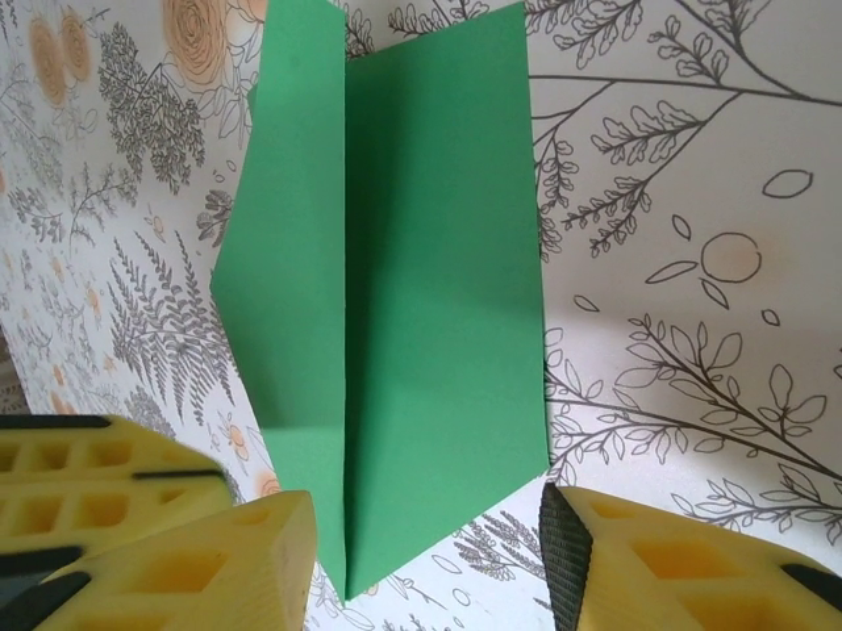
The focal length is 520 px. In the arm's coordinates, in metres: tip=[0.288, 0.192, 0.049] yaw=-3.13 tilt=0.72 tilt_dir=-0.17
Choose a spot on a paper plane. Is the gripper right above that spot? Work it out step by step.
Paper plane: pixel (434, 263)
Where the gripper would land: (536, 425)
Error right in the image ≈ -0.030 m
Error up in the image ≈ 0.035 m
Image right, in the arm's axes = (cos(yaw), sin(yaw)) = (cos(-3.13), sin(-3.13)) = (-1.000, -0.012)
Image up, in the arm's axes = (-sin(yaw), cos(yaw)) = (0.012, -1.000)
Move = error right * image right + error up * image up = -0.030 * (-1.000, -0.012) + 0.035 * (0.012, -1.000) = (0.030, -0.035) m
Goal = tip + move = (0.288, 0.192) + (0.030, -0.035) = (0.318, 0.157) m
Distance to move = sqrt(0.030^2 + (-0.035)^2) = 0.046 m
Lined up (within 0.02 m)? 0.046 >= 0.02, so no
